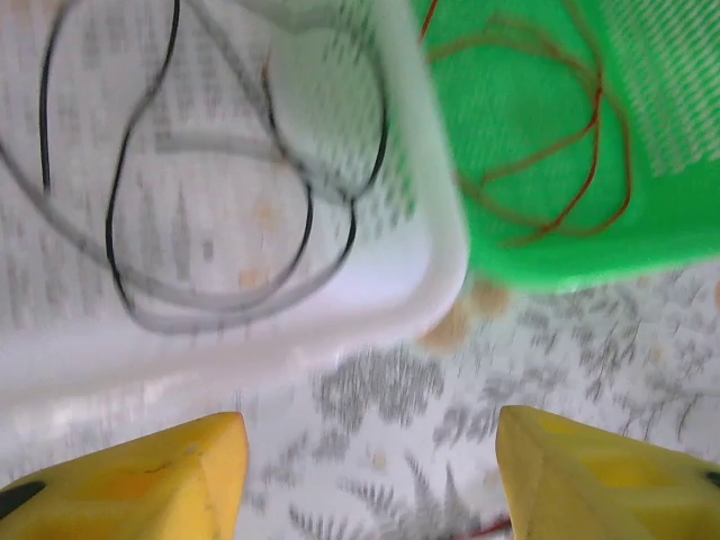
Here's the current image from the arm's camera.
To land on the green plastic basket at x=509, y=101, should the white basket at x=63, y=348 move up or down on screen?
up

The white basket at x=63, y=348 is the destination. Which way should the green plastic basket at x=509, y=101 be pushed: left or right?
left

